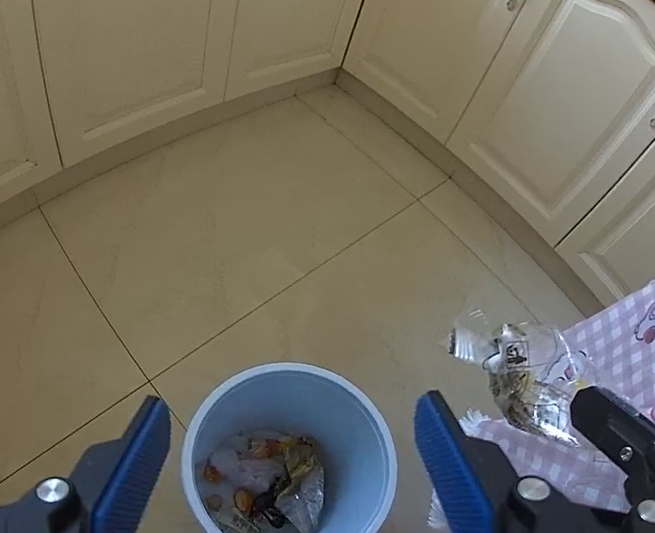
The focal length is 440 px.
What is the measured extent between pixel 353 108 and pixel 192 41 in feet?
1.983

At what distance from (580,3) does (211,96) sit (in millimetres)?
897

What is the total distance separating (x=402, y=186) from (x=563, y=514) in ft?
3.726

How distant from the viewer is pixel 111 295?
777mm

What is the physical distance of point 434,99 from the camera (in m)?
1.128

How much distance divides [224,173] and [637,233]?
1014mm

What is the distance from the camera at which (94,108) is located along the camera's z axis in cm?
75.8

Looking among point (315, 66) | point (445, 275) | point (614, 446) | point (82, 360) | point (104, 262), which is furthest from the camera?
point (315, 66)

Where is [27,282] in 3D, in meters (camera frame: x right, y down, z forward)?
(-0.598, 0.025, 0.735)

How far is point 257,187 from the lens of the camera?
3.364 feet

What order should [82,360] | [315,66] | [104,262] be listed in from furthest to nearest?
[315,66], [104,262], [82,360]

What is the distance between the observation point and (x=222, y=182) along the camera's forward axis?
3.286 ft

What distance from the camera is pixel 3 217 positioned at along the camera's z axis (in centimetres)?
76.3

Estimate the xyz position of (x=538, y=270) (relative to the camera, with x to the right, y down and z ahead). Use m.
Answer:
(0.595, 0.004, 1.138)

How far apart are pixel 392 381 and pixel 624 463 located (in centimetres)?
73.9

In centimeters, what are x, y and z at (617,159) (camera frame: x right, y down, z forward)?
(67.0, -25.2, 83.3)

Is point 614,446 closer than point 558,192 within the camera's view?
Yes

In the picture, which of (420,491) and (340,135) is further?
(340,135)

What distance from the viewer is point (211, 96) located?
999 millimetres

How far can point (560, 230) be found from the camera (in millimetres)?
1042

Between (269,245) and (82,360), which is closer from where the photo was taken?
(82,360)

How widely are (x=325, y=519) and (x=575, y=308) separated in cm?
92.0

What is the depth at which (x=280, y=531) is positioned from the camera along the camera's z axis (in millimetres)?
605
